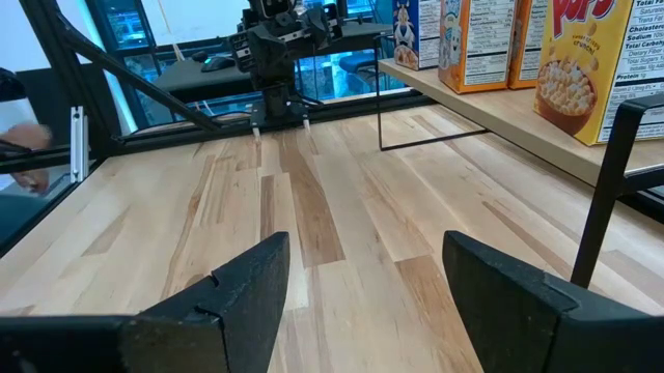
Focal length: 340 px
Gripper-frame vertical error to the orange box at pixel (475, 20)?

Up 8.6 centimetres

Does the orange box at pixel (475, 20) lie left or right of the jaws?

Right!

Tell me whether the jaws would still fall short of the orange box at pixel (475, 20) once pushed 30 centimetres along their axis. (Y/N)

N

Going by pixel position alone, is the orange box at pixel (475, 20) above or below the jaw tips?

Above

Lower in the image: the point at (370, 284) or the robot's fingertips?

The point at (370, 284)

